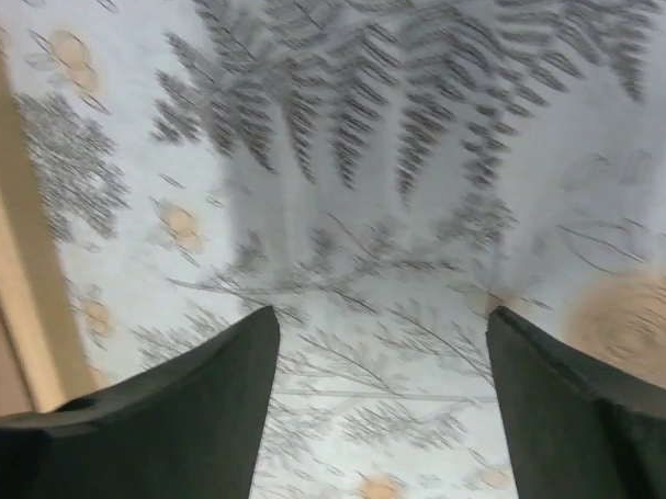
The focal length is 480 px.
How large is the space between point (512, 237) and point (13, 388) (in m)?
0.205

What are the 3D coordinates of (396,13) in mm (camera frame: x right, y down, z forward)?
(17, -61, 122)

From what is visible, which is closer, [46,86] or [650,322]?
[650,322]

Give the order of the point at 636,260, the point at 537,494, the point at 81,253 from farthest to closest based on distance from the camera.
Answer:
the point at 81,253, the point at 636,260, the point at 537,494

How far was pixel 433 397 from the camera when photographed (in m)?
0.166

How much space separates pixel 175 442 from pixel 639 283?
0.126 metres

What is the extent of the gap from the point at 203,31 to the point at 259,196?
0.050 m

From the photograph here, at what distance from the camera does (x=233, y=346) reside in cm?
10.9

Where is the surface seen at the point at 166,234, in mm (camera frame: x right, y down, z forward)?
(-57, -5, 172)

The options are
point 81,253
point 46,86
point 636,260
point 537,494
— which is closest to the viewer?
point 537,494

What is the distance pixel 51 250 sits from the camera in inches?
7.41

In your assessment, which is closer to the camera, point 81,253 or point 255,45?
point 255,45

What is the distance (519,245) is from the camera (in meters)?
0.135

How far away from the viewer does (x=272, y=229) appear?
0.519 ft

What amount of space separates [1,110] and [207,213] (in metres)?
0.073

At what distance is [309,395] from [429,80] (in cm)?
12.1

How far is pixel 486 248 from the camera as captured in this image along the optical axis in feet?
0.454

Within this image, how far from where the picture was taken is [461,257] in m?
0.142

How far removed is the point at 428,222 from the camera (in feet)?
0.462

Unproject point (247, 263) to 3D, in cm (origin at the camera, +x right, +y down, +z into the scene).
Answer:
(-2.9, 0.5, 16.7)

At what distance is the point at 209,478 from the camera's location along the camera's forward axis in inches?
3.63

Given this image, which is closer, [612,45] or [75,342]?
[612,45]
